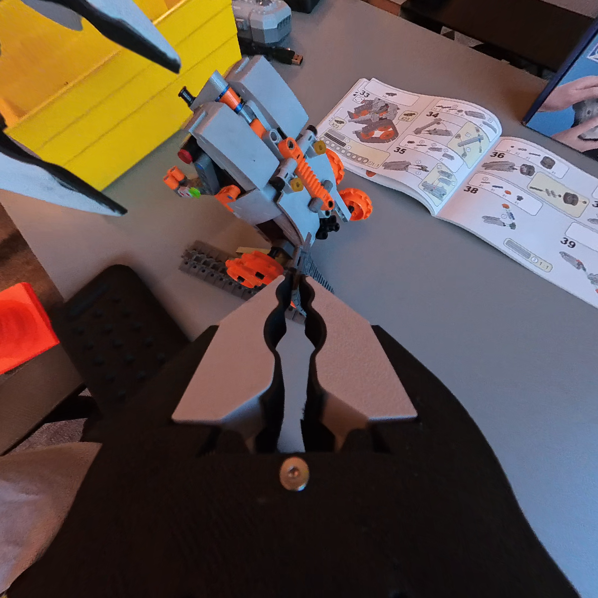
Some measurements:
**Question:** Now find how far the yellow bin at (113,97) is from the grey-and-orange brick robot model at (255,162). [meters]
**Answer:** ~0.26 meters

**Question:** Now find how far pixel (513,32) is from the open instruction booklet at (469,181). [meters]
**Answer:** ~0.24 meters

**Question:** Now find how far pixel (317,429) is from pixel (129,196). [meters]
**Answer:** ~0.36 meters

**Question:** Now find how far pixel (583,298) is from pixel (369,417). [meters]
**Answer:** ~0.29 meters

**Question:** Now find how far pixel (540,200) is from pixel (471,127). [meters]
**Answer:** ~0.10 meters

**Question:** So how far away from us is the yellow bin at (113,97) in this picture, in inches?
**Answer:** 11 inches from the camera.

